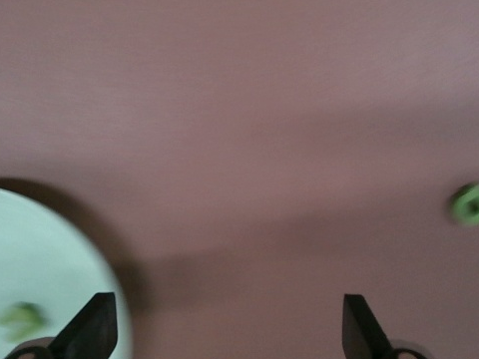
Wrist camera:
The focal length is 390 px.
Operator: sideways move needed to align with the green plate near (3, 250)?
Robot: left: 16.2 centimeters
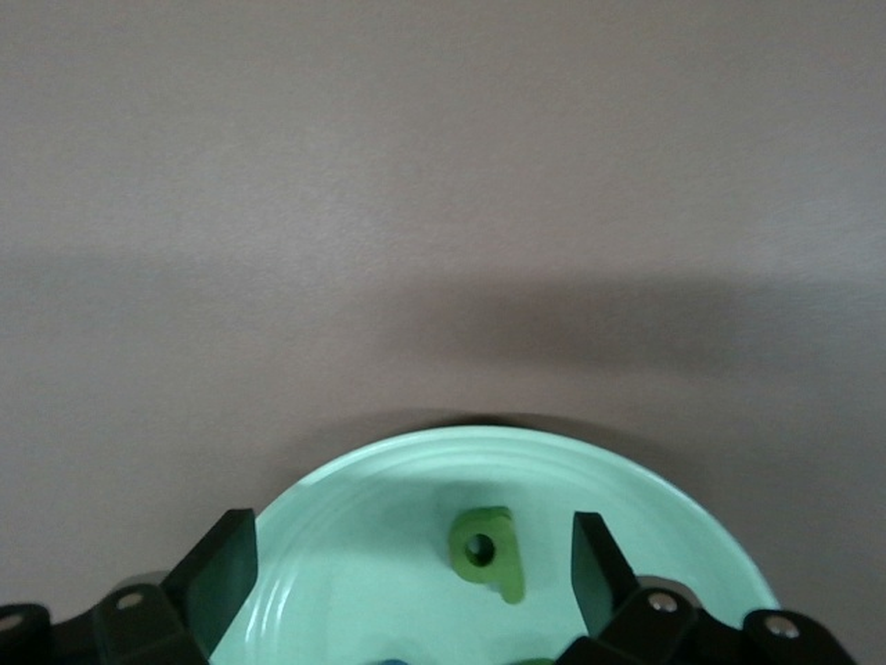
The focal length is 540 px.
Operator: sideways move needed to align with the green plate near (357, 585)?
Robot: left: 2.3 centimeters
